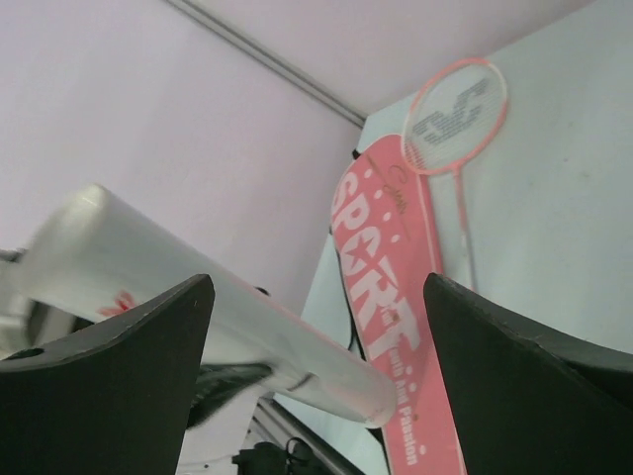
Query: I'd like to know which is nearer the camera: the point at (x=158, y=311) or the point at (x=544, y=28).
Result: The point at (x=158, y=311).
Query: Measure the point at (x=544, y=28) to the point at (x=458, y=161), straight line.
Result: Roughly 23.5 centimetres.
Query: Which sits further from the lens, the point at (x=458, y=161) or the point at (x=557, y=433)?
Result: The point at (x=458, y=161).
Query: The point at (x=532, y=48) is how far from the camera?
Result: Roughly 58.4 centimetres.
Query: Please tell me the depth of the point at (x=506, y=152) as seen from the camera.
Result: Roughly 54.8 centimetres.
